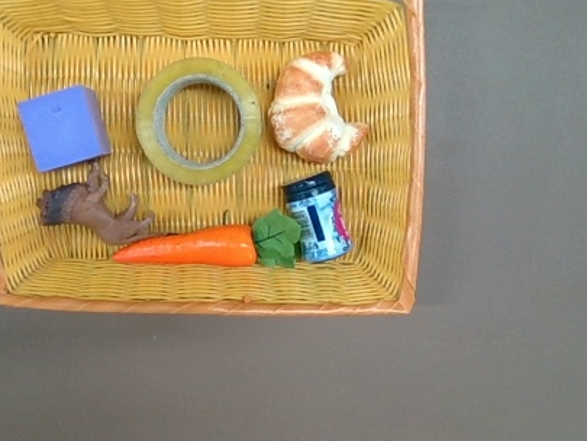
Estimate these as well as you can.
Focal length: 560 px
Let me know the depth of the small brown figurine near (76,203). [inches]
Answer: 20.6
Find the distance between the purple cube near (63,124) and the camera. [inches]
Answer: 18.9
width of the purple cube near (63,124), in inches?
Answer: 2.5
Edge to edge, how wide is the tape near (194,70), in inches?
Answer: 4.4
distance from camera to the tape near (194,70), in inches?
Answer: 19.6
